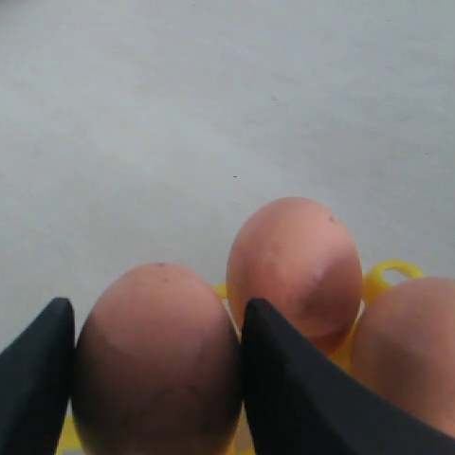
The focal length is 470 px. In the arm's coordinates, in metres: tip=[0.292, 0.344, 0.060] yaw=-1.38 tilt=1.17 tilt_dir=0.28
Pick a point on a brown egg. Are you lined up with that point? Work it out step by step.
Brown egg: pixel (155, 371)
Spot straight below the gripper: (161, 332)
Error right in the image ≈ 0.001 m
Error up in the image ≈ -0.020 m
Image right, in the arm's axes = (cos(yaw), sin(yaw)) = (cos(-1.38), sin(-1.38)) = (0.190, -0.982)
Image up, in the arm's axes = (-sin(yaw), cos(yaw)) = (0.982, 0.190)
Move = error right × image right + error up × image up = 0.001 × (0.190, -0.982) + (-0.020) × (0.982, 0.190) = (-0.019, -0.005) m
New position = tip + move = (0.292, 0.344) + (-0.019, -0.005) = (0.273, 0.339) m
Distance to move = √((-0.019)² + (-0.005)²) = 0.01965 m
Lined up (within 0.02 m)? 0.01965 < 0.02, so yes
